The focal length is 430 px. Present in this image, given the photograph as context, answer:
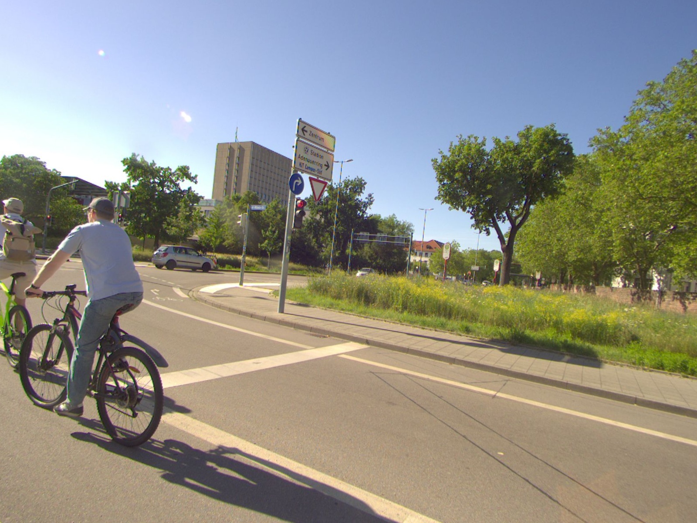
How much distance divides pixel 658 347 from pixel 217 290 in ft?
46.0

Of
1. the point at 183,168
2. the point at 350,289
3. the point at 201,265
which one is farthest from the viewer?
the point at 183,168

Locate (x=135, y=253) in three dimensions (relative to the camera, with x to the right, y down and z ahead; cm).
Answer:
(-174, -6, 343)

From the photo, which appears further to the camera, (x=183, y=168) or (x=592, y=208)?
(x=183, y=168)

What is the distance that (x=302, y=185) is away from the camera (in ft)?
40.1

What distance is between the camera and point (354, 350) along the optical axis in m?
8.76

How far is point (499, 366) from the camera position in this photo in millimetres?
8432

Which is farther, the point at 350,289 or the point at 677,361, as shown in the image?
the point at 350,289

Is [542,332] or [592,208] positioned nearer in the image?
[542,332]

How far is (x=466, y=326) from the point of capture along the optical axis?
11777mm

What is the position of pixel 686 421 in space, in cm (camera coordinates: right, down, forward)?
(506, 231, 663)

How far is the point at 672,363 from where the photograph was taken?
9.56m

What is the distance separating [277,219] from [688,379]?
239 feet

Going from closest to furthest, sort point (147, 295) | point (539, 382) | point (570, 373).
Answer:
point (147, 295) < point (539, 382) < point (570, 373)

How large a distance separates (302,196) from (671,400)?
35.3 ft

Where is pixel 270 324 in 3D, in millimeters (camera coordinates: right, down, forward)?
(-1987, 1541, 10776)

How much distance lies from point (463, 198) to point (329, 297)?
14.0 m

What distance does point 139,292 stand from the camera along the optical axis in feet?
10.7

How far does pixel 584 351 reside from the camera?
10.4m

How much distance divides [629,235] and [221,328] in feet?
122

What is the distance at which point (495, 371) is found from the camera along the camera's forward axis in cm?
833

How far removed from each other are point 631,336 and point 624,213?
27902 millimetres

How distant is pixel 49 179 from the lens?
37.8 metres
